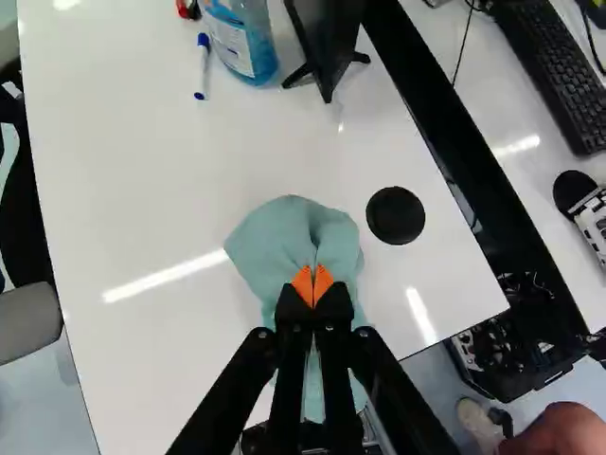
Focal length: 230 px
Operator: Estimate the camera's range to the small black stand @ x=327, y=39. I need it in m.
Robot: about 0.244 m
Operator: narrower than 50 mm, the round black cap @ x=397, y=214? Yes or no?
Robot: no
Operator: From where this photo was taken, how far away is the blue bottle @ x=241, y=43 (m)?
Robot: about 0.299 m
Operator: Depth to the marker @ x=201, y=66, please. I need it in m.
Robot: about 0.364 m
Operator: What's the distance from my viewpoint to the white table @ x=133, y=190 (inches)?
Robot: about 13.5 in
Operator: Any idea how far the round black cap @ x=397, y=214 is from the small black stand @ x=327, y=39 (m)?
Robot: about 0.232 m
